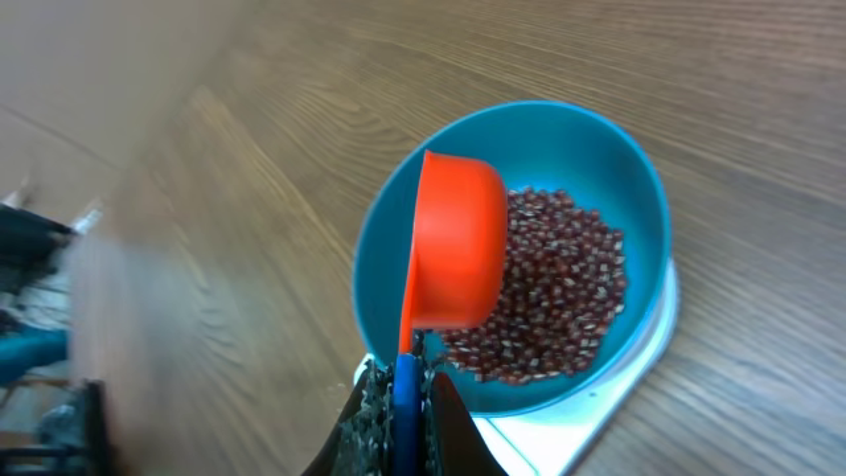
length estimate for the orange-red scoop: 5.7 centimeters
